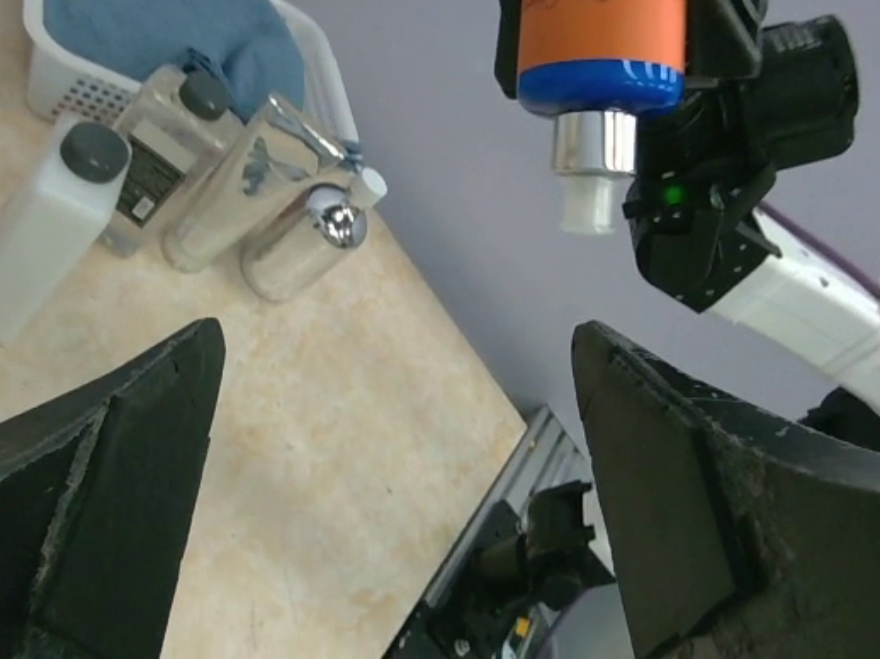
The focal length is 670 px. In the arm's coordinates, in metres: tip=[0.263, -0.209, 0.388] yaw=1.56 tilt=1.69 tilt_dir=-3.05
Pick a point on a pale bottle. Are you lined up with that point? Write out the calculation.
Pale bottle: at (162, 153)
Spot straight below the gripper: below the picture
Offset right in the picture ≈ -0.042 m
Offset up in the picture ≈ 0.316 m
Picture right, in the arm's axes = (cos(yaw), sin(yaw)) = (cos(1.56), sin(1.56)) = (0.011, 1.000)
Picture up, in the arm's axes = (-sin(yaw), cos(yaw)) = (-1.000, 0.011)
Move = offset right × picture right + offset up × picture up = -0.042 × (0.011, 1.000) + 0.316 × (-1.000, 0.011) = (-0.316, -0.039) m
Goal = tip + move = (0.263, -0.209) + (-0.316, -0.039) = (-0.053, -0.248) m
Length of the move = √((-0.316)² + (-0.039)²) = 0.318 m
Lined up (within 0.02 m)? 0.318 ≥ 0.02, so no
